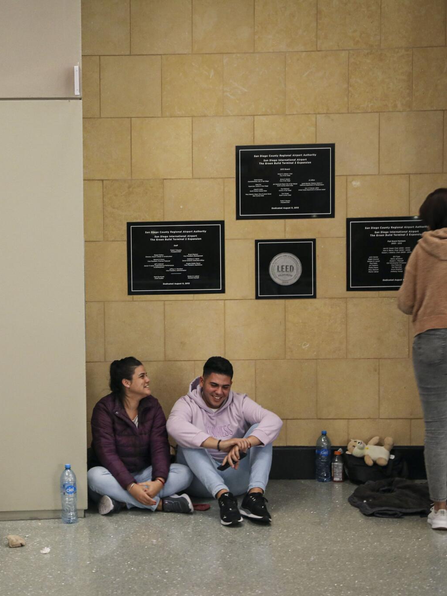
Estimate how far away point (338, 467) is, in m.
5.09
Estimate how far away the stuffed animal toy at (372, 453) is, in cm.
503.9
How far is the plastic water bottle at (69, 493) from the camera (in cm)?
434.4
